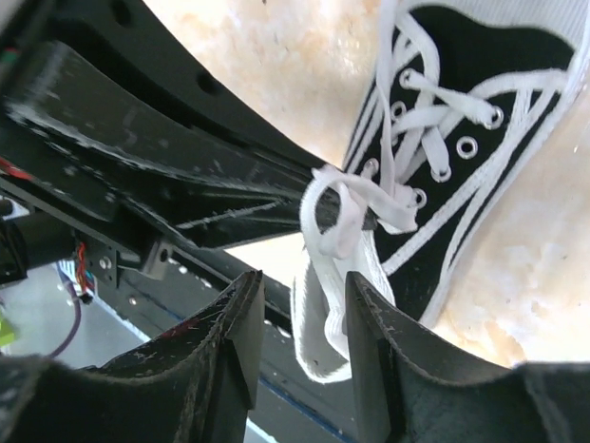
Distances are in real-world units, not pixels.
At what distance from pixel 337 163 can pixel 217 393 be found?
214 millimetres

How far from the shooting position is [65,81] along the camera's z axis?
0.108 m

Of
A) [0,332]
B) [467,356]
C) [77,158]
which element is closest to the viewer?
[467,356]

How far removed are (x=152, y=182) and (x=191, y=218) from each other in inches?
0.90

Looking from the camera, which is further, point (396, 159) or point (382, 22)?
point (382, 22)

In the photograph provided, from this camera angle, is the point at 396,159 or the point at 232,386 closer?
the point at 232,386

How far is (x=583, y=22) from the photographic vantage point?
5.84 inches

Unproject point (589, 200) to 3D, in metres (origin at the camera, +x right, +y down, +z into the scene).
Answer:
(0.145, -0.011, 0.194)

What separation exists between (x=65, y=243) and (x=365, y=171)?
16.89 inches

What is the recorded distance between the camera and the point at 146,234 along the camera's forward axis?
177 millimetres

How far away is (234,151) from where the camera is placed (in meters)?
0.139

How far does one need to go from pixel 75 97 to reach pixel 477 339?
243 mm

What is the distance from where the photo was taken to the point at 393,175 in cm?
17.5

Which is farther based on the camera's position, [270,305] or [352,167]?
[270,305]

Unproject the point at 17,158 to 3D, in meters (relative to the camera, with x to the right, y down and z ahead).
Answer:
(-0.074, -0.017, 0.112)

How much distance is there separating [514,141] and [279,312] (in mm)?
236

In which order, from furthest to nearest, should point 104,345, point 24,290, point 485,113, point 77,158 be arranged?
1. point 24,290
2. point 104,345
3. point 485,113
4. point 77,158

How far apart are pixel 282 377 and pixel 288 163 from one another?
0.260 metres

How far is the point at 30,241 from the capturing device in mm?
457

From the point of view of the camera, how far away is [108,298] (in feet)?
1.655

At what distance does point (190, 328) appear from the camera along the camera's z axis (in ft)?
0.302

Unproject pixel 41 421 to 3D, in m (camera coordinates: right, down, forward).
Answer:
(-0.021, 0.016, 0.034)

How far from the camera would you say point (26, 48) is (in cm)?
10.9
